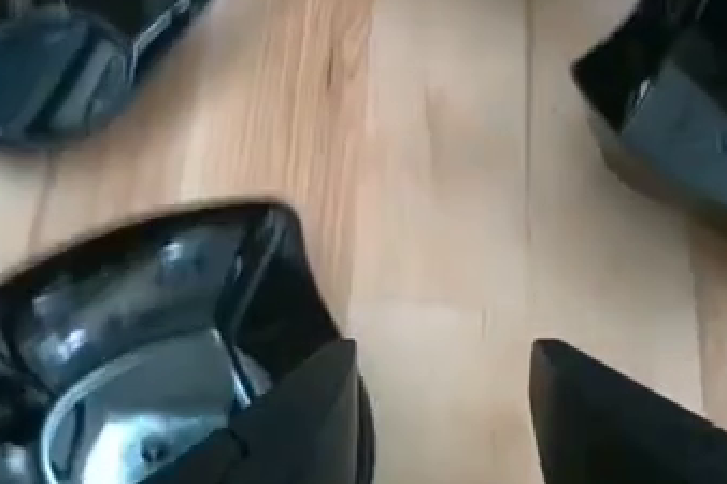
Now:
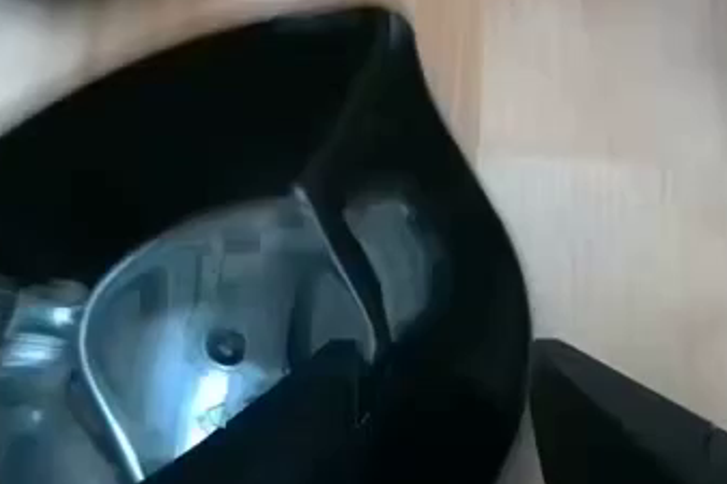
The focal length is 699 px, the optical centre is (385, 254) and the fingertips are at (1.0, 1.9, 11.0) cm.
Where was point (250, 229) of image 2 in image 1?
[173, 357]
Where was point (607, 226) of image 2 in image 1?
[438, 356]
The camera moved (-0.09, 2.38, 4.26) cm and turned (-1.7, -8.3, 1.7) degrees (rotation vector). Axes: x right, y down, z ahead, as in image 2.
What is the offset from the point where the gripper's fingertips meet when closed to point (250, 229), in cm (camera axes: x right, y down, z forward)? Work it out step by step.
In image 1: (173, 357)
Lens distortion: small
Without the rotation = (173, 357) rotated by (1.7, 8.3, -1.7) degrees = (283, 337)
Parallax in y = 337 − 229 = 108 px
Pixels from centre = 337 − 254 = 83 px
Depth = (focal length × move down − pixels from centre × move ahead) ÷ parallax = (699 × 2.38 − 83 × 4.26) ÷ 108 = (1663.62 − 353.58) ÷ 108 = 1310.04 ÷ 108 = 12.1 cm
Right of the camera = (x − centre x) × depth ÷ focal length = (250 − 385) × 12.1 ÷ 699 = -2.3 cm
Down from the camera = (y − centre y) × depth ÷ focal length = (229 − 254) × 12.1 ÷ 699 = -0.4 cm
From the fingertips = (right, down, depth) − fingertips = (-2.3, -0.4, 12.1) − (1.0, 1.9, 11.0) = (-3.3, -2.3, 1.1) cm
If I closed now, would that point be between the fingertips? no
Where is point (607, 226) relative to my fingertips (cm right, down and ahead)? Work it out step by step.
In image 1: (438, 356)
Lens distortion: small
Without the rotation = (438, 356) rotated by (1.7, 8.3, -1.7) degrees = (544, 334)
Parallax in y = 334 − 226 = 108 px
Pixels from centre = 334 − 254 = 80 px
Depth = (focal length × move down − pixels from centre × move ahead) ÷ parallax = (699 × 2.38 − 80 × 4.26) ÷ 108 = (1663.62 − 340.8) ÷ 108 = 1322.82 ÷ 108 = 12.2 cm
Right of the camera = (x − centre x) × depth ÷ focal length = (607 − 385) × 12.2 ÷ 699 = 3.9 cm
Down from the camera = (y − centre y) × depth ÷ focal length = (226 − 254) × 12.2 ÷ 699 = -0.5 cm
From the fingertips = (right, down, depth) − fingertips = (3.9, -0.5, 12.2) − (1.0, 1.9, 11.0) = (2.9, -2.4, 1.2) cm
If I closed now, would that point be between the fingertips? no
